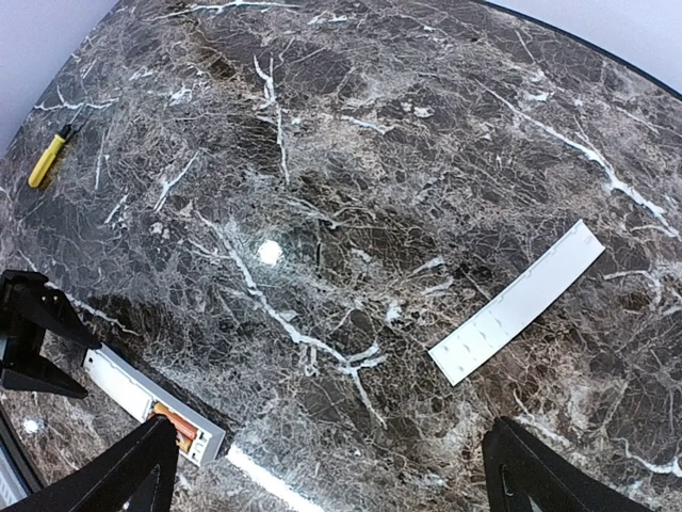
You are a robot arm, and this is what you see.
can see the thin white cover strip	YES.
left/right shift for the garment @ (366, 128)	No garment in this image.
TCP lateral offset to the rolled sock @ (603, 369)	No rolled sock in this image.
